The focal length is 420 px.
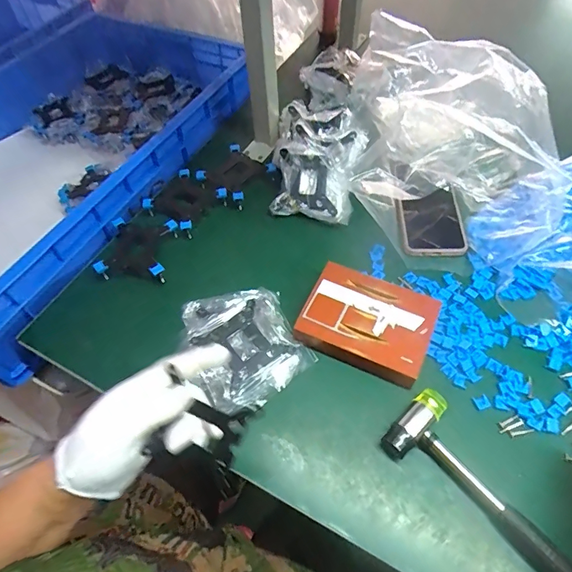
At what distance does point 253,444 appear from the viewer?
0.422 metres

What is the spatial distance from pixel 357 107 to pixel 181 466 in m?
0.610

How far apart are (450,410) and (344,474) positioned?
12.8 centimetres

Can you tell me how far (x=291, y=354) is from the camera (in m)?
0.466

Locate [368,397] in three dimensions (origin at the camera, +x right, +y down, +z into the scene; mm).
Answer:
(87, 117, 444)

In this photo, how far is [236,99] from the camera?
0.760m

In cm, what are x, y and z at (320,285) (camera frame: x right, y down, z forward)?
(4.0, 0.0, 48.8)

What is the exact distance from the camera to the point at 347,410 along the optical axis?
0.438 m

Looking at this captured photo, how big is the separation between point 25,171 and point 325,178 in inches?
26.28

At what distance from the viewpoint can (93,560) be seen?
0.942 feet

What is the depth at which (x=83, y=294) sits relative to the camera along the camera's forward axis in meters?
0.528

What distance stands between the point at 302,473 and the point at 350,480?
46 millimetres

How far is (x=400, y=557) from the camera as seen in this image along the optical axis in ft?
1.180

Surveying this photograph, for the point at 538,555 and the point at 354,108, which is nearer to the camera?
the point at 538,555

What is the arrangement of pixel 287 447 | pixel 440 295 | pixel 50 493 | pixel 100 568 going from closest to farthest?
pixel 100 568 < pixel 50 493 < pixel 287 447 < pixel 440 295

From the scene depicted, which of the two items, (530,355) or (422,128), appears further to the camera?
(422,128)

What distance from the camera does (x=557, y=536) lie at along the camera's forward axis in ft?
1.236

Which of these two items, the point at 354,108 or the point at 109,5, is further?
the point at 109,5

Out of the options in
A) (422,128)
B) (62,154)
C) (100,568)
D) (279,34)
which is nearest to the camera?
(100,568)

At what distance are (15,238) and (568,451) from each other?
119.2cm

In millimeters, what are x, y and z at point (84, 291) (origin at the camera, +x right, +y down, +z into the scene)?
(-252, 7, 528)

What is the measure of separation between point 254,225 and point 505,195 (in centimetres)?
35.2

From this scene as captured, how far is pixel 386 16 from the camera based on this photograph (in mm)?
659
